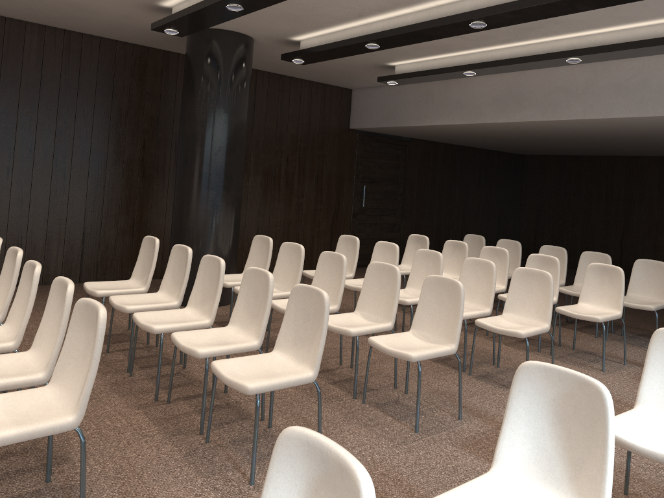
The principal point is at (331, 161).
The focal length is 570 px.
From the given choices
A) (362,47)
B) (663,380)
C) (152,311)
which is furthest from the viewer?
(362,47)

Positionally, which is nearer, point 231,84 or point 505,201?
point 231,84

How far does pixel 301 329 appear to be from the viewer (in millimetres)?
3342

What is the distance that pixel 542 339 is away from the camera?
6.04 metres

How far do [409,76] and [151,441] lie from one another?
535 cm

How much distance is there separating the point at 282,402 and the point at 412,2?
3436mm

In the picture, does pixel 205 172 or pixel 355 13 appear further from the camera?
pixel 205 172

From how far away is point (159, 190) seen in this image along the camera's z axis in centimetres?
783

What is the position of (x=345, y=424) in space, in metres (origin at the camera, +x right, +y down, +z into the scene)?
(0.08, 1.65, 3.57)

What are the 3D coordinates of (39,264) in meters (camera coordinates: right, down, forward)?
(-1.76, 0.62, 3.41)

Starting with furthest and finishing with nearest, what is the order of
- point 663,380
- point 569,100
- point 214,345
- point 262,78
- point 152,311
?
point 262,78
point 569,100
point 152,311
point 214,345
point 663,380

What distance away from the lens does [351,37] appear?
6011 millimetres

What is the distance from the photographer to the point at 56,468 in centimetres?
282

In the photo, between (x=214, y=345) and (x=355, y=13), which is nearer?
(x=214, y=345)

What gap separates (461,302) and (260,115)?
5601 mm

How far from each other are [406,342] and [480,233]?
8.96 m

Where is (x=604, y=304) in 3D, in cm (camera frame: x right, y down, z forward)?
(264, 139, 552)

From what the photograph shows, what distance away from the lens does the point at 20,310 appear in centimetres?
350

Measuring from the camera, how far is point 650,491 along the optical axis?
3.01 m

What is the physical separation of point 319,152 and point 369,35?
4.16 m

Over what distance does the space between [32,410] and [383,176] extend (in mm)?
8468

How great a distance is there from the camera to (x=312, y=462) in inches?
54.7

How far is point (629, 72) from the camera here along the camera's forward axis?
20.8ft
